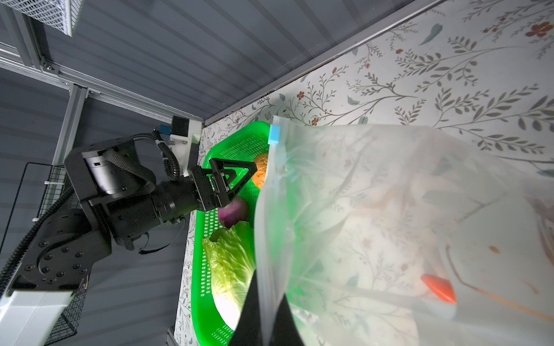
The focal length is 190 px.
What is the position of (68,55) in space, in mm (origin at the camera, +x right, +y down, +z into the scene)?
(-504, -270, 492)

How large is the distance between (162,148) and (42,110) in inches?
20.89

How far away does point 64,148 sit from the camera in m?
0.541

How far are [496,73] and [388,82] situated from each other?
107 millimetres

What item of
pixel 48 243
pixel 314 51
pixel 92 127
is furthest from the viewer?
pixel 92 127

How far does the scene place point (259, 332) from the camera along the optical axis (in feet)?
0.195

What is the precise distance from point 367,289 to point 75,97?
0.821 m

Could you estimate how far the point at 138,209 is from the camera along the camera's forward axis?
258 millimetres

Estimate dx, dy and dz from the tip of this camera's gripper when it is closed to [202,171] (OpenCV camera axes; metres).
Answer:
(-0.093, -0.047, 0.190)

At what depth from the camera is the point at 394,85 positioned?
0.282 metres

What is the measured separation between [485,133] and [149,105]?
2.701ft

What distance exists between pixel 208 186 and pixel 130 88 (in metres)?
0.557

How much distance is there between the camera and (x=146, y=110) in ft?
2.245

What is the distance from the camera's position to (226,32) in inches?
15.36

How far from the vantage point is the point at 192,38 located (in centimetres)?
41.0

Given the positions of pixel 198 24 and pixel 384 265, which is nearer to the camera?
pixel 384 265

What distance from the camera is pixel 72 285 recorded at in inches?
9.07

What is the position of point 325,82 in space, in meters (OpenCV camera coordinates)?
(0.113, -0.156, 0.373)

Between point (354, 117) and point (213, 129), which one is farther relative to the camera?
point (213, 129)

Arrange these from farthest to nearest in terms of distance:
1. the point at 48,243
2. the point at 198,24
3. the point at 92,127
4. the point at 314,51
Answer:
the point at 92,127 → the point at 314,51 → the point at 198,24 → the point at 48,243

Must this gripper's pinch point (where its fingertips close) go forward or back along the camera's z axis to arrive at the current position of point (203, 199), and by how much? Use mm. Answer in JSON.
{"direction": "forward", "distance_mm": 183}

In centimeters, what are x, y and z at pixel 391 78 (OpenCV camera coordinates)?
(18.5, -12.4, 28.7)

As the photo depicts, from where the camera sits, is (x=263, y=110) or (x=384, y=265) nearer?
(x=384, y=265)

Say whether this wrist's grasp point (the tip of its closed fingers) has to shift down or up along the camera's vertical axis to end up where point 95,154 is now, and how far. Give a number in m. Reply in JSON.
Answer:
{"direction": "up", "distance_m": 0.065}

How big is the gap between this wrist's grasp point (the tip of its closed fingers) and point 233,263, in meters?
0.215

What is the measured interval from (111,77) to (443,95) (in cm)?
76.9

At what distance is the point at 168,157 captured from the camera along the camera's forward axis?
0.288m
